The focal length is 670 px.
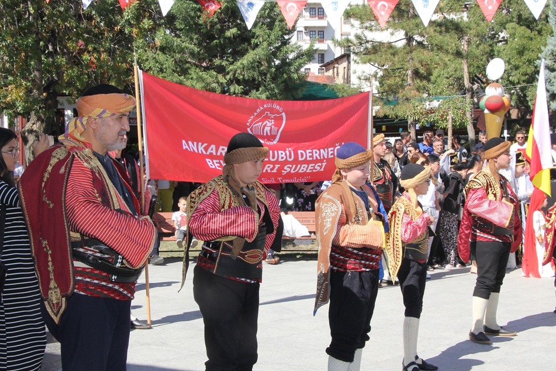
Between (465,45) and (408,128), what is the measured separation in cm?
460

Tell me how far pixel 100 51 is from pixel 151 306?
36.2 ft

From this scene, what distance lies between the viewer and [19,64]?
15.8 m

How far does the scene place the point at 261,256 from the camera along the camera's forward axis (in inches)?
151

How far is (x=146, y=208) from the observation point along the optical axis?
400 cm

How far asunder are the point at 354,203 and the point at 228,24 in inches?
601

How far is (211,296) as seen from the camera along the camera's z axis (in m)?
3.69

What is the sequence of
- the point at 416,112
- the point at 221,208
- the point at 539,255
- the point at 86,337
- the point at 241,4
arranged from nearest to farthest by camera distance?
the point at 86,337 < the point at 221,208 < the point at 539,255 < the point at 241,4 < the point at 416,112

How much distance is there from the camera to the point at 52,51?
1760 cm

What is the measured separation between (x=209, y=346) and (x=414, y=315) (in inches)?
82.5

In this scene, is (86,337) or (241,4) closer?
(86,337)

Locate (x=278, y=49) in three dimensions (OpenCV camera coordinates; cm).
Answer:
(2, -383, 1895)

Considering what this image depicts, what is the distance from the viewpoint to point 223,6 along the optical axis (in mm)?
17898

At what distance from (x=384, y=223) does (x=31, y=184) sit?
267 centimetres

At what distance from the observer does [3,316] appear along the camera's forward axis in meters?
4.12

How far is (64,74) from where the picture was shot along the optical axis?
1685cm

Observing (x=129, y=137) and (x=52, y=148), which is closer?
(x=52, y=148)

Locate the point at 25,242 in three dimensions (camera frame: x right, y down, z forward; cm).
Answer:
(-152, 34, 406)

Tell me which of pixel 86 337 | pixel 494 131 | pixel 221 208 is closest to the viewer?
pixel 86 337

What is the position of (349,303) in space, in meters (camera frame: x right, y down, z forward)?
(0.47, 0.78, 4.38)

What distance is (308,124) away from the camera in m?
11.1

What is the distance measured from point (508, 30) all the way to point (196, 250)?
72.2ft

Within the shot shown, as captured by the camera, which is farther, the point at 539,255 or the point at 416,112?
the point at 416,112
